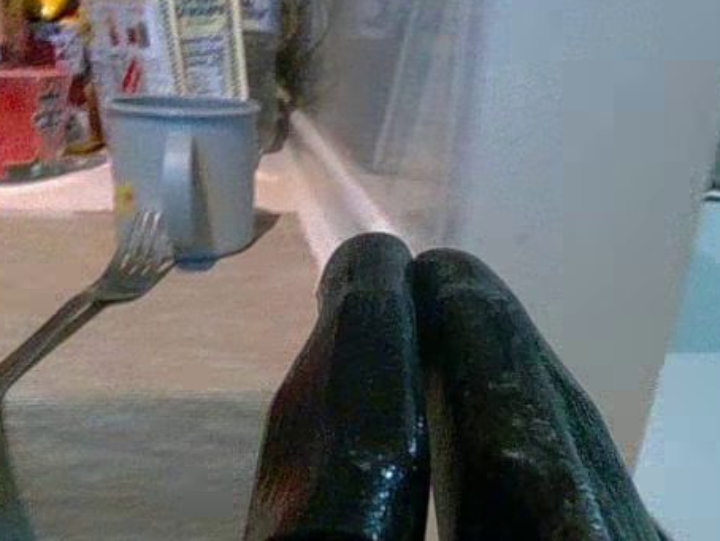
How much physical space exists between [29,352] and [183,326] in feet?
0.190

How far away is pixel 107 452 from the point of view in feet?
0.735

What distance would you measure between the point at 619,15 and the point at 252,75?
0.437 m

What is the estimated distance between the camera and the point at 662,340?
0.822ft

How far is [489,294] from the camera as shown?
79 millimetres

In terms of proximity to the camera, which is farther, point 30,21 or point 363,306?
point 30,21

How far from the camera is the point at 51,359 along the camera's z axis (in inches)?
9.29

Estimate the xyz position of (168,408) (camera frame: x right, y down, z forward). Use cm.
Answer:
(-6.5, 4.7, 22.3)

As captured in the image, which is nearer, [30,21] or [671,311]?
[671,311]

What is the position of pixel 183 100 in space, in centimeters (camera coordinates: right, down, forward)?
(-10.5, -10.1, 37.7)

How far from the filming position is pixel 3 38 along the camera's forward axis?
46.2 centimetres

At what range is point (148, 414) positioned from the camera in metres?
0.222

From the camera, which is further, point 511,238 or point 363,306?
point 511,238

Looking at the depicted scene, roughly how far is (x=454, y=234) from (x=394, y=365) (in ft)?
0.524

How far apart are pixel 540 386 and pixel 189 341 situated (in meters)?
0.209

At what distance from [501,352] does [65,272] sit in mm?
291

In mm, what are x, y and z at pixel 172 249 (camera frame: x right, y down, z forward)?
(-97, -11, 332)

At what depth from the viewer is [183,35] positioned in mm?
488

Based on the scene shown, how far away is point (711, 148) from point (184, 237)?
237 millimetres

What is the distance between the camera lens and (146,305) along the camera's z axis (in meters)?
0.283

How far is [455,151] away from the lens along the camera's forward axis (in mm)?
217

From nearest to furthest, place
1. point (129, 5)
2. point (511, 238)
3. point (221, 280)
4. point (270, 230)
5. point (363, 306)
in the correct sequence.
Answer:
point (363, 306) → point (511, 238) → point (221, 280) → point (270, 230) → point (129, 5)

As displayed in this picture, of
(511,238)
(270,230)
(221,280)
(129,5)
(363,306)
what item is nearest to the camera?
(363,306)
